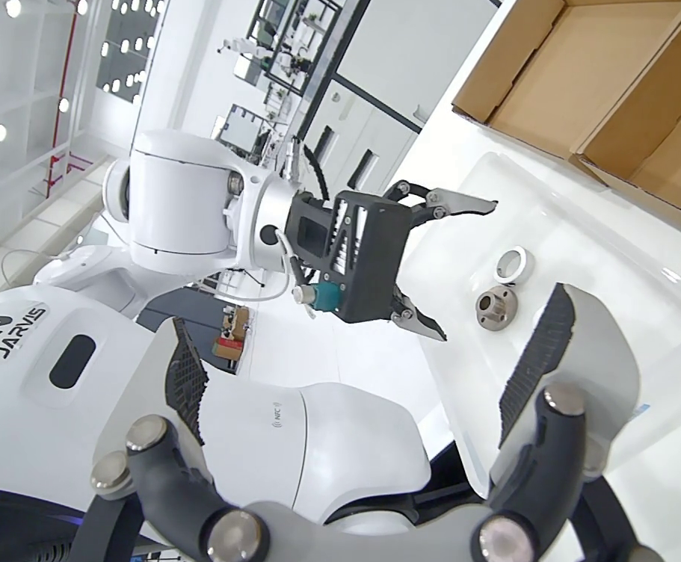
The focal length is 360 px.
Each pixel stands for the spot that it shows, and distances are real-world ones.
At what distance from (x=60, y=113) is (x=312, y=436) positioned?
23.361 feet

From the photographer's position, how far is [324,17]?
391.4cm

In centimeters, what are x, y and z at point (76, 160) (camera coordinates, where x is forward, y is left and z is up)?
(608.7, 425.6, 194.0)

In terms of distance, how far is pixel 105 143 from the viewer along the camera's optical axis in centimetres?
605.5

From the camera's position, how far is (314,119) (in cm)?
95.4

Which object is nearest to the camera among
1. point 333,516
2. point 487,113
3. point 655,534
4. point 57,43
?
point 655,534

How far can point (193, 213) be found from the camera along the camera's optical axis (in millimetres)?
271

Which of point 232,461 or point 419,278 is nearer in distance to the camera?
point 232,461

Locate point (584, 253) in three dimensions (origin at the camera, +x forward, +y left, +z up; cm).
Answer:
(34.2, -24.7, 2.9)

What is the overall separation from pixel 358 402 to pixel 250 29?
613.8cm

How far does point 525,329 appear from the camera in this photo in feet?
1.239

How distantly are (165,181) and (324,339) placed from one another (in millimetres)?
2790

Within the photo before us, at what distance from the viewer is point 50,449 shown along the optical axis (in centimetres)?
31.7

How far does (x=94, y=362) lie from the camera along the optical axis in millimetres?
385

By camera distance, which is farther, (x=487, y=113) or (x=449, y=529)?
(x=487, y=113)

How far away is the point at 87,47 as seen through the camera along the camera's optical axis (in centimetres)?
527.1

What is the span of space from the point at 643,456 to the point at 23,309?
575 mm

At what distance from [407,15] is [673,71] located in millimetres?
768

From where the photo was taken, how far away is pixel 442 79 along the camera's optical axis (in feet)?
3.203

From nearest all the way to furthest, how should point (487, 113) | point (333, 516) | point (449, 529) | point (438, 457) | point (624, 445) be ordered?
point (449, 529), point (624, 445), point (333, 516), point (487, 113), point (438, 457)

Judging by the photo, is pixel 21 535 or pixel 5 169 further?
pixel 5 169

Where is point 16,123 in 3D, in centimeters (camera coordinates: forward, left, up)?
(493.4, 428.0, 207.3)

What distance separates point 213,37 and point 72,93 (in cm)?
223.8
